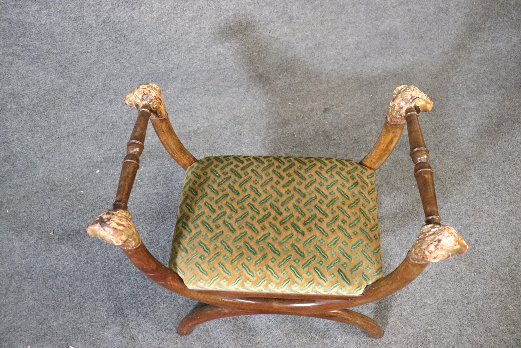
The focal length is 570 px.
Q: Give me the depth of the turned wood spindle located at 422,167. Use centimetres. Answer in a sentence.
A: In camera coordinates, the turned wood spindle located at 422,167 has a depth of 115.2 centimetres.
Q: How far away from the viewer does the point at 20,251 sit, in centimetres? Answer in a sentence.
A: The point at 20,251 has a depth from the camera of 167.1 centimetres.
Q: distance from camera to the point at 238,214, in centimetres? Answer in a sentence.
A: The z-distance from the camera to the point at 238,214 is 127.0 centimetres.
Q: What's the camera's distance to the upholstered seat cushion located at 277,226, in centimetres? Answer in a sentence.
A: The distance between the lens and the upholstered seat cushion located at 277,226 is 126.0 centimetres.
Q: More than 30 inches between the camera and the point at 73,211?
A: yes
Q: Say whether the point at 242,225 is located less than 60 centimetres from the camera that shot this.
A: no
